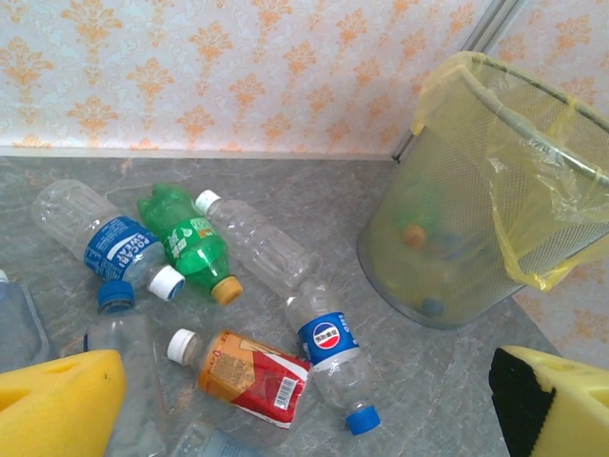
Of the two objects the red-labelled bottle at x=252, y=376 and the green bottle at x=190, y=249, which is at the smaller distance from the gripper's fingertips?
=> red-labelled bottle
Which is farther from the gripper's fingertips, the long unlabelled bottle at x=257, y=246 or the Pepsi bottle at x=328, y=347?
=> long unlabelled bottle
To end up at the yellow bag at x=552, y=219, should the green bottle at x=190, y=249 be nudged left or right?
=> right
